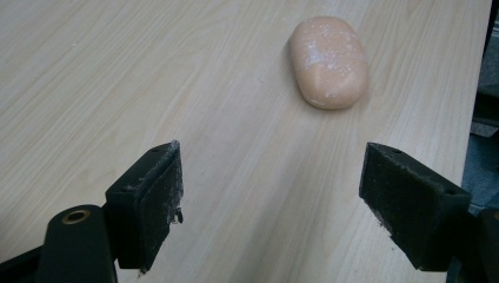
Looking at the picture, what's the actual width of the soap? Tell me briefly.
The soap: about 0.057 meters.
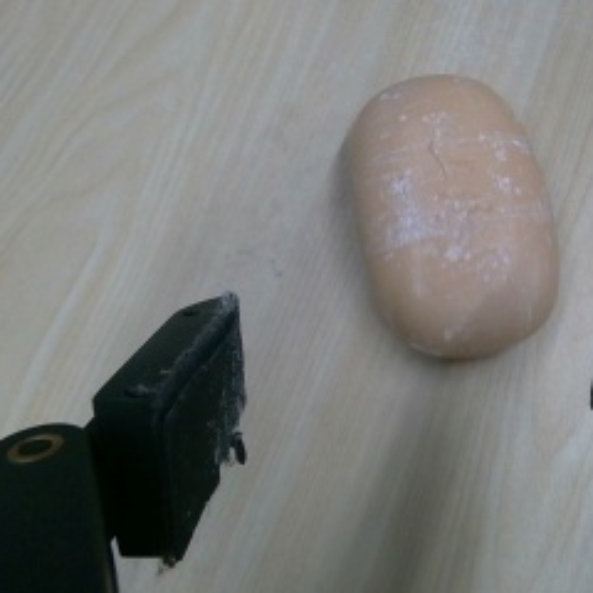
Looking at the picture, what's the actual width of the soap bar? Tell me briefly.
The soap bar: about 0.056 meters.
